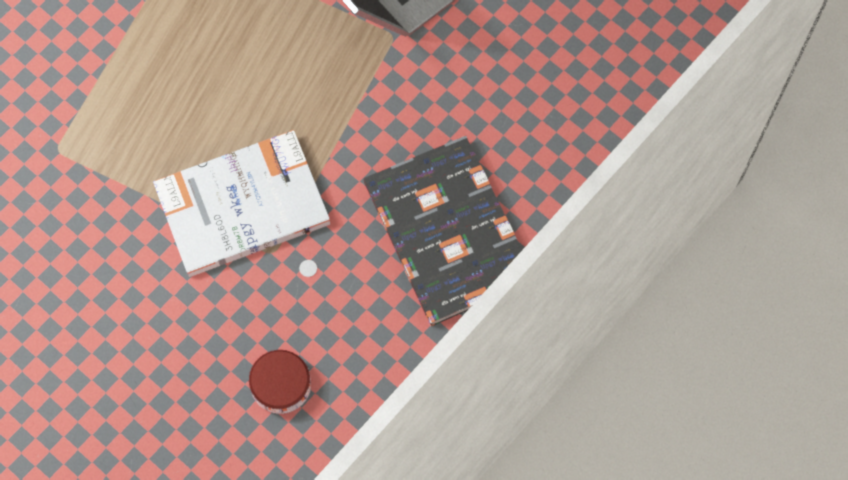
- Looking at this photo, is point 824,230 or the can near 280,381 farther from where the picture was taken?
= point 824,230
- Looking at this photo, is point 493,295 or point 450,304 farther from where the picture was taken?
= point 450,304
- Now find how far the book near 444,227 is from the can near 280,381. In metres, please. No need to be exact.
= 0.3
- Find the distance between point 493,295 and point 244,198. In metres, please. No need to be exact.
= 0.6
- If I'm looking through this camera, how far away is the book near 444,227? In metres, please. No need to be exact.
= 2.5
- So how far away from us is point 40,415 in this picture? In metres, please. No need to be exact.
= 2.5
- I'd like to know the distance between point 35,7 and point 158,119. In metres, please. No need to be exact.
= 0.3
